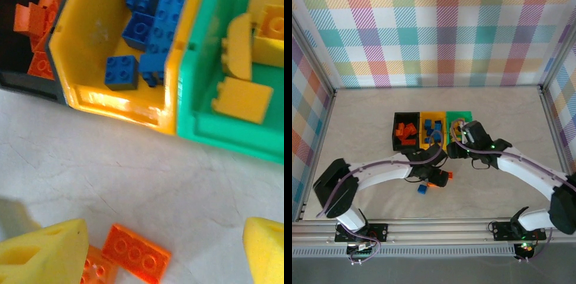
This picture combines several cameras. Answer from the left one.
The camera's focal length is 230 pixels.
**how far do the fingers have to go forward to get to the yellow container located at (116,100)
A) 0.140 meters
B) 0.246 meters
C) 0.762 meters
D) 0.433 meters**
A

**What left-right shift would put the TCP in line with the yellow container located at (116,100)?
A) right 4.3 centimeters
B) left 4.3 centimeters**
B

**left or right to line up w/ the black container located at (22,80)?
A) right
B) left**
B

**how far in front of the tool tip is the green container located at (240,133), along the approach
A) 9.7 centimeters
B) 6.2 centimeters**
A

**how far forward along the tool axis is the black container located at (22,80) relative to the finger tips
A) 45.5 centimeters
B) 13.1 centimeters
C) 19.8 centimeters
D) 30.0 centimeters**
C

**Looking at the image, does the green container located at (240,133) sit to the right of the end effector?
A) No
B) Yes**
B

